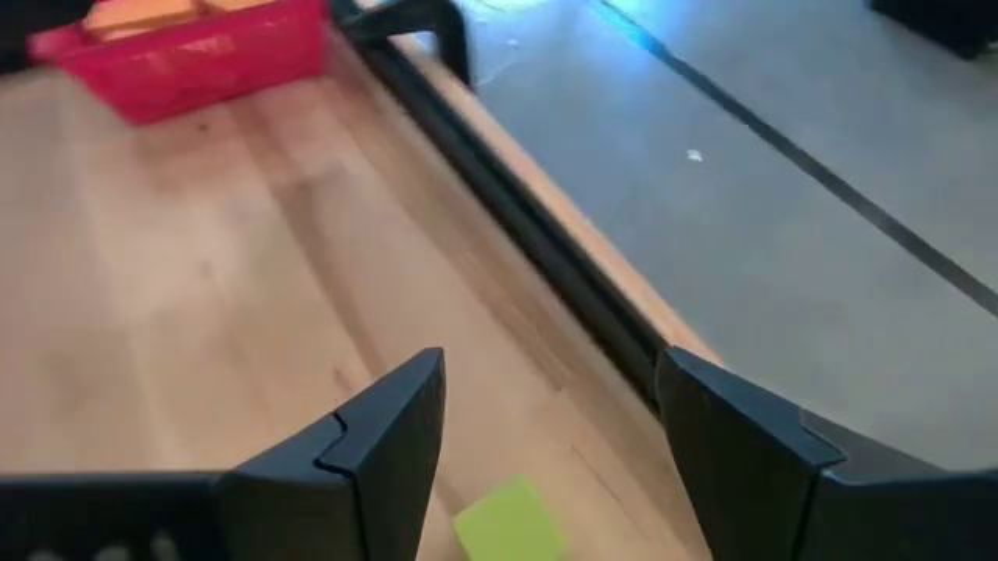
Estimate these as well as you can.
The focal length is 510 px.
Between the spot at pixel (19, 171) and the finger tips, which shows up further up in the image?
the spot at pixel (19, 171)
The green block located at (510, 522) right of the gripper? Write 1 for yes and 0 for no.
0
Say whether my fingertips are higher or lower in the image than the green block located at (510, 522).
higher
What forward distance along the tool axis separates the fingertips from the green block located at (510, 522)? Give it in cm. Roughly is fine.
4 cm
